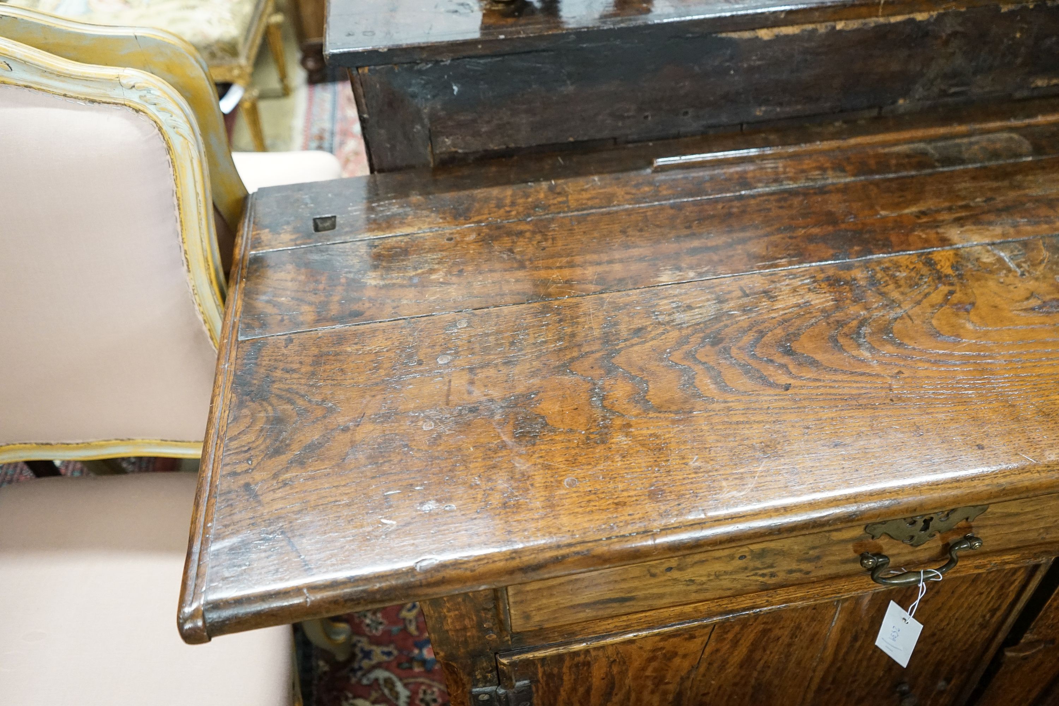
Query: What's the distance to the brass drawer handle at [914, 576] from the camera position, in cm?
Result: It's 79 cm away.
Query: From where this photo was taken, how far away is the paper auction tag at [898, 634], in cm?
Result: About 86 cm from the camera.
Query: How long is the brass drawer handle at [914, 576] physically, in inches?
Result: It's 3 in long.
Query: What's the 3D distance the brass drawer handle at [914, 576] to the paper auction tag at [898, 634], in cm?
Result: It's about 10 cm.
